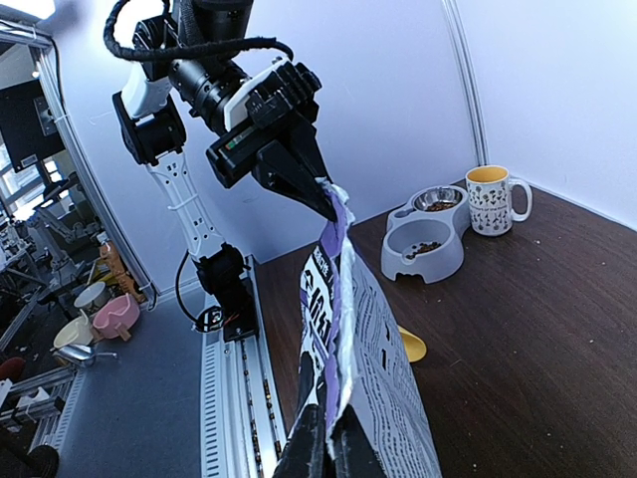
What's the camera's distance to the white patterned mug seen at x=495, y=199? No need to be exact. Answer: 57 centimetres.
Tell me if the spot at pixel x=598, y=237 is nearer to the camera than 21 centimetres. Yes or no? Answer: No.
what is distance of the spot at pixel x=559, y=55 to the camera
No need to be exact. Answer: 51 centimetres.
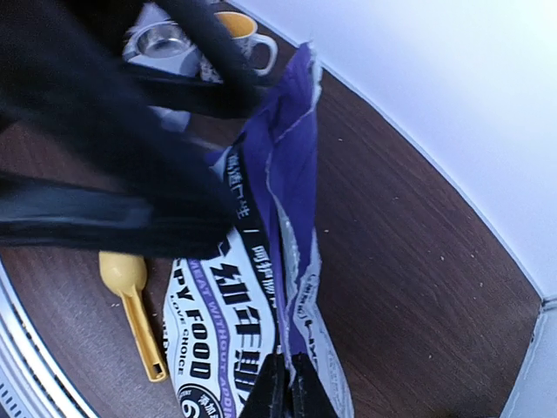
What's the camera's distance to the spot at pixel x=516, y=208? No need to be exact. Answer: 48 centimetres.
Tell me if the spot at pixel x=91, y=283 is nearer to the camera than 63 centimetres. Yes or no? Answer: Yes.
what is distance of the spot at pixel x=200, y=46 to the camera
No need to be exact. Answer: 8 centimetres.
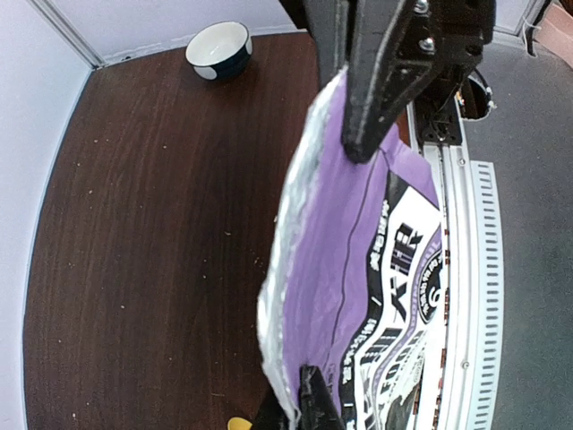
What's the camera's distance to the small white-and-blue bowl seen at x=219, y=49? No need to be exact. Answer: 46 centimetres.
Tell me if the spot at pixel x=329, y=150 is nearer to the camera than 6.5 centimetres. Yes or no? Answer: No.
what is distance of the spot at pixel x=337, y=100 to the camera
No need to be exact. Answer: 9 centimetres.
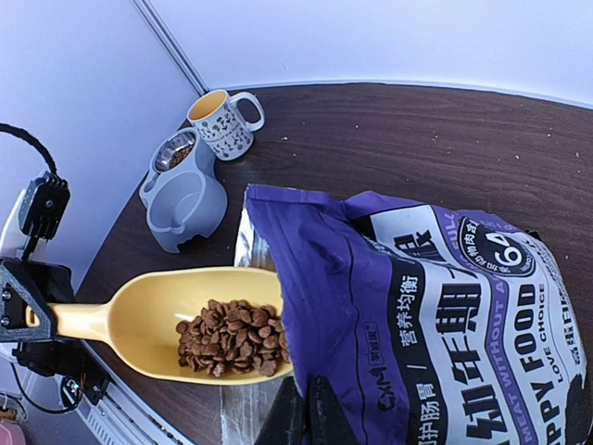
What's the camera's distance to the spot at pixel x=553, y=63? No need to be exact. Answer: 38 centimetres.
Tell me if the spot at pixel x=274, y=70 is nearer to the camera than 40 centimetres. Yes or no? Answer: No.
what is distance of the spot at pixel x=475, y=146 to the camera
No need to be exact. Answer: 43 centimetres.
